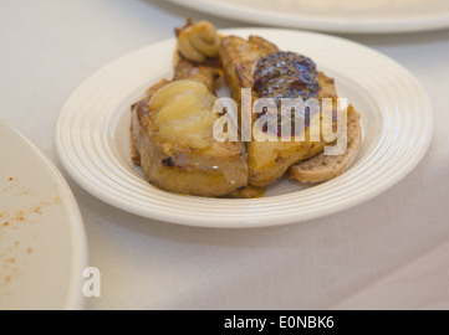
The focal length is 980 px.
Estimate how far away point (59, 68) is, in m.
0.616
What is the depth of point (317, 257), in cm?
48.3
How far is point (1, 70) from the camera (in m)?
0.614
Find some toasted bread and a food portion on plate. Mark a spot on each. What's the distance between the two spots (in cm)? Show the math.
Toasted bread: at (331, 161), depth ≈ 47.8 cm
Food portion on plate: at (240, 123), depth ≈ 50.2 cm
Difference in the image plane ≈ 4.9 cm
Depth difference = 50.2 - 47.8 = 2.4 cm
Distance = sqrt(difference in the image plane^2 + depth difference^2) = sqrt(4.9^2 + 2.4^2) = 5.5 cm
